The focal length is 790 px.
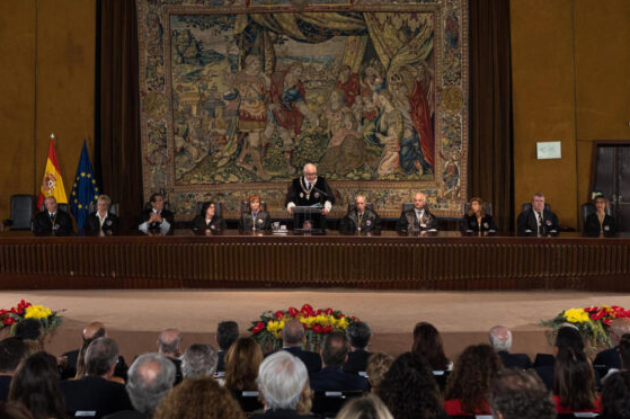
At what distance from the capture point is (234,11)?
417 inches

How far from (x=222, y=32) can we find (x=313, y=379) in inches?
314

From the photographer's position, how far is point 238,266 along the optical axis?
7544mm

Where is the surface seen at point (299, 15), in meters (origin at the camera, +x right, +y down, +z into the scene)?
(-0.21, -2.62, 10.69)

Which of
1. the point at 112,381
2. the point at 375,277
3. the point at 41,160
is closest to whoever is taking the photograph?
the point at 112,381

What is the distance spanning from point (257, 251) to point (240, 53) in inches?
160

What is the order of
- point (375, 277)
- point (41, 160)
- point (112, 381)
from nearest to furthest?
1. point (112, 381)
2. point (375, 277)
3. point (41, 160)

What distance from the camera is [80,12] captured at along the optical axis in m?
10.6

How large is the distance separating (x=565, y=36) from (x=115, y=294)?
22.4 feet

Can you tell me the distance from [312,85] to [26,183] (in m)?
4.08

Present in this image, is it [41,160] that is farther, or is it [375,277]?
[41,160]

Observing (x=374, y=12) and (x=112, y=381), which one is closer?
(x=112, y=381)

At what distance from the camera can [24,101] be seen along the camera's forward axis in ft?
34.7

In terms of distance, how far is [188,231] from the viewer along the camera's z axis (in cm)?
817

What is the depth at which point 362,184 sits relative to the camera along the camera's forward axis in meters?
10.6

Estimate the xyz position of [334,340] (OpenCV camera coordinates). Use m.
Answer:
(0.09, 0.61, 3.64)

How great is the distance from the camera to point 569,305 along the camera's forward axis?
681cm

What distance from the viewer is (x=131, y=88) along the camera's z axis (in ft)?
35.0

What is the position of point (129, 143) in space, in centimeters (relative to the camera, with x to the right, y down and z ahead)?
(-252, -89, 1065)

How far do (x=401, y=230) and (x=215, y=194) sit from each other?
10.3 ft

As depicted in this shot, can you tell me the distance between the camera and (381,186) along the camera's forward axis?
10653mm

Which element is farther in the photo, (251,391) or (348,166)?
(348,166)

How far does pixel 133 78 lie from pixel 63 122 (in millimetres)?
1112
